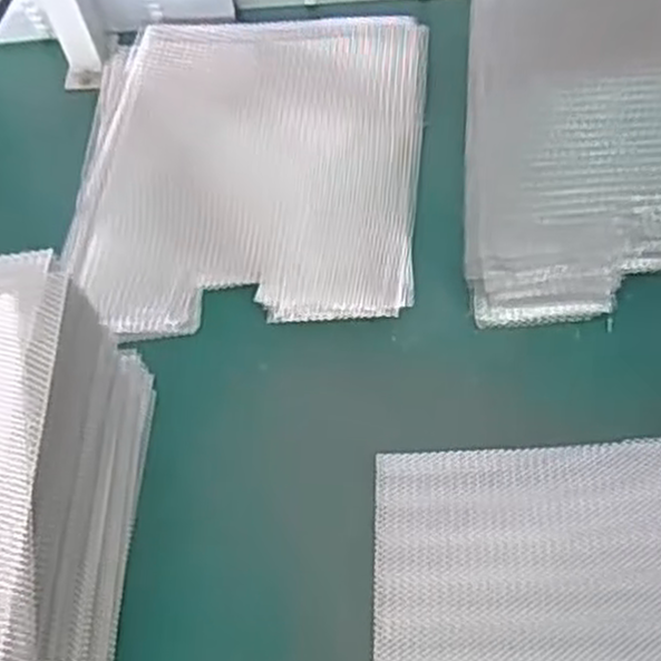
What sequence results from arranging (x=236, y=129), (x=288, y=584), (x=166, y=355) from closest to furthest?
(x=288, y=584), (x=166, y=355), (x=236, y=129)

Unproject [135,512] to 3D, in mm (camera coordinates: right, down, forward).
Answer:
(-128, 120, 565)

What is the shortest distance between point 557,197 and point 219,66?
1.096 ft

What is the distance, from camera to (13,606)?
38.4 cm

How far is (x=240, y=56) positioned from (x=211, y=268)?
8.91 inches

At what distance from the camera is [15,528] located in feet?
1.345

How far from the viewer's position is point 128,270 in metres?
0.674

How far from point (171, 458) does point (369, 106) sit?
34.2cm

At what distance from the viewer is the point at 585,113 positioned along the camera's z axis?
25.78 inches

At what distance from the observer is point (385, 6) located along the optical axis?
0.865m

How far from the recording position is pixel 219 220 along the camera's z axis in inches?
26.95

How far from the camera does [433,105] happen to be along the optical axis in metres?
0.759

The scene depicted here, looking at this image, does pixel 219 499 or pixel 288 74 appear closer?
pixel 219 499

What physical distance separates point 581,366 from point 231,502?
0.852ft

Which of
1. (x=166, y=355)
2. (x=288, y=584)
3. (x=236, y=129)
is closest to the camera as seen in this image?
(x=288, y=584)

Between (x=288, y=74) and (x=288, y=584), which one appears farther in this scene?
(x=288, y=74)

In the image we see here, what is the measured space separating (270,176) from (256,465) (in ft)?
0.794

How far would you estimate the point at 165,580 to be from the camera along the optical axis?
20.97 inches

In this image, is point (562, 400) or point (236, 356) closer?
point (562, 400)

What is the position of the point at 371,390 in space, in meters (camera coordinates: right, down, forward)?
(0.029, 0.043, 0.597)

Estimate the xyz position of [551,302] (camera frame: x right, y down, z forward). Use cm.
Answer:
(15.6, -1.9, 59.6)

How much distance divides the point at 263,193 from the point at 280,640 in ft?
1.142

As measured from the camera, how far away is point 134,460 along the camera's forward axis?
1.915 ft
